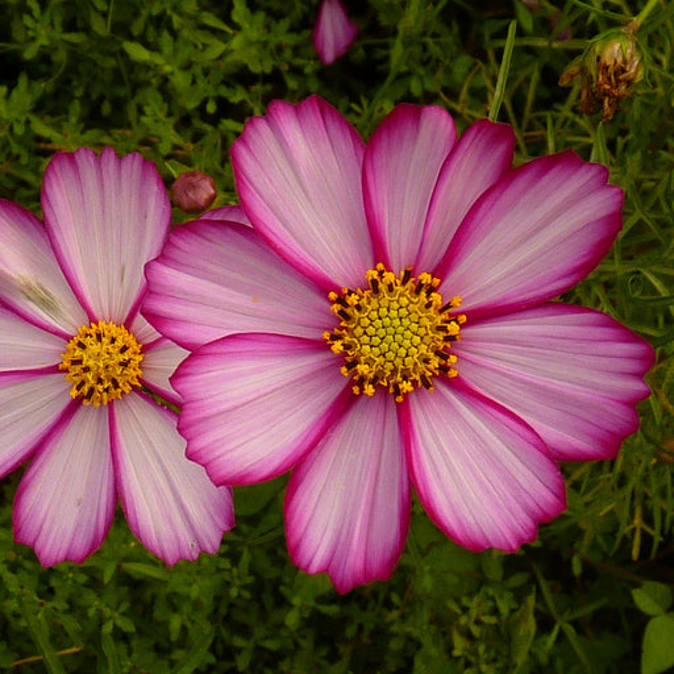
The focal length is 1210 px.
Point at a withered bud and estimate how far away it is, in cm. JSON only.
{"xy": [607, 73], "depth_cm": 18.6}
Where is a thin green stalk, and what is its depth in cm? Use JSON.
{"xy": [503, 73], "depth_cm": 18.3}
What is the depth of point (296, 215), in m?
0.176
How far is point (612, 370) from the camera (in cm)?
17.1
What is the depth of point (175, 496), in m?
0.189
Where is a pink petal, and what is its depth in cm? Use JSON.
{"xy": [352, 498], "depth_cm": 17.6}
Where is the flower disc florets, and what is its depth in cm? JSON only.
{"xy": [395, 332], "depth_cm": 18.0}
